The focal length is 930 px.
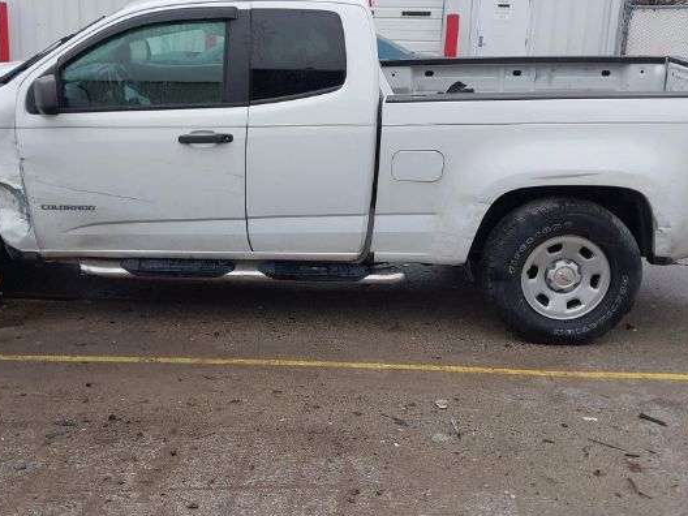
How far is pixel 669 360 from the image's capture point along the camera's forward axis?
5.50m

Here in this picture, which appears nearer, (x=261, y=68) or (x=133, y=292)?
(x=261, y=68)

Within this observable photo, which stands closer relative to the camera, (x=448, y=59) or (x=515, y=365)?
(x=515, y=365)

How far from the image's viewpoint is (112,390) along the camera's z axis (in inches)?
187

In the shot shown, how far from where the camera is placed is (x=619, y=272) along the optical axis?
5.42 m

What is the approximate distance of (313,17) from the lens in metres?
5.25

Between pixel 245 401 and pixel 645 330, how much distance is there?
8.88ft

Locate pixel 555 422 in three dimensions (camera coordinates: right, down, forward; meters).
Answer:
(1.01, 0.79, 4.61)

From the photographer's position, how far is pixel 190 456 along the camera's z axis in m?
4.12

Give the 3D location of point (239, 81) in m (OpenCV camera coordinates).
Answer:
(-0.59, -0.99, 5.17)

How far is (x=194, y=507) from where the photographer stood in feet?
12.2

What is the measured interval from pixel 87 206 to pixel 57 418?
4.49 ft

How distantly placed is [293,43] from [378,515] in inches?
106

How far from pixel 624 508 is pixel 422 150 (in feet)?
7.17

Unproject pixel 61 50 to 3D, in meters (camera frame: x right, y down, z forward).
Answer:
(-1.59, -1.18, 5.12)

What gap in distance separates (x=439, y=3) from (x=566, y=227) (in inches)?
424

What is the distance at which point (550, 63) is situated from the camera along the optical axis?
6.80 meters

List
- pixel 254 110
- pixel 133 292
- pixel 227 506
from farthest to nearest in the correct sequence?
pixel 133 292, pixel 254 110, pixel 227 506

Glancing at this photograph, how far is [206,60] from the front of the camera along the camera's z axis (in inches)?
204

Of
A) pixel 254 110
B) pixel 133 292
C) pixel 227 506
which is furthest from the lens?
pixel 133 292

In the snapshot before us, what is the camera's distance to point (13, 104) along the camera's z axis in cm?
510

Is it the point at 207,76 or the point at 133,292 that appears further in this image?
the point at 133,292

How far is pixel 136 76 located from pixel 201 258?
1.13 m
